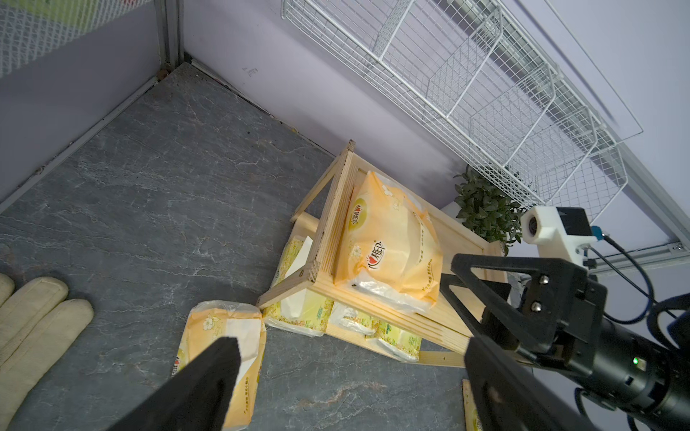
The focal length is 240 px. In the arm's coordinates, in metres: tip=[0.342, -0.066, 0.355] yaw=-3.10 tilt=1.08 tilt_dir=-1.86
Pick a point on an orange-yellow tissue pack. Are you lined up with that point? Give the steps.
Orange-yellow tissue pack: at (391, 256)
Going straight down, the gripper lands at: (225, 355)
Offset right in the picture ≈ 0.093 m
Offset up in the picture ≈ 0.074 m
Picture right, in the arm's axes = (cos(yaw), sin(yaw)) = (cos(-3.10), sin(-3.10)) = (-0.999, -0.042)
Picture up, in the arm's axes = (-sin(yaw), cos(yaw)) = (0.042, -0.999)
Move = offset right × picture right + offset up × picture up = 0.093 × (-0.999, -0.042) + 0.074 × (0.042, -0.999) = (-0.090, -0.078) m
Target = tip + move = (0.342, -0.066) + (-0.090, -0.078) = (0.252, -0.144) m
Distance to move = √((-0.090)² + (-0.078)²) = 0.119 m
Lined up (within 0.02 m)? 0.119 ≥ 0.02, so no
